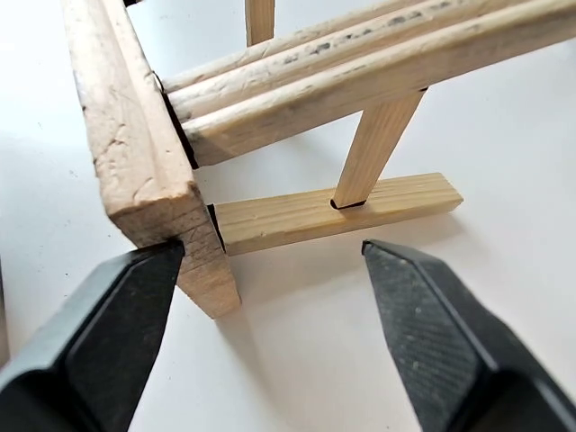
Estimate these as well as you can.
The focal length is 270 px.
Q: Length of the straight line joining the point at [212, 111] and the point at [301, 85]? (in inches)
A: 1.2
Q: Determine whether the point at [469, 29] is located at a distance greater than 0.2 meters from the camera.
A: No
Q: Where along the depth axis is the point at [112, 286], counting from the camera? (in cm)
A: 6.3
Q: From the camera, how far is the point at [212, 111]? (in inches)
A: 3.7
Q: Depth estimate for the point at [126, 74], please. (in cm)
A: 8.9
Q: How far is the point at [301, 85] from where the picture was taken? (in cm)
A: 9.0
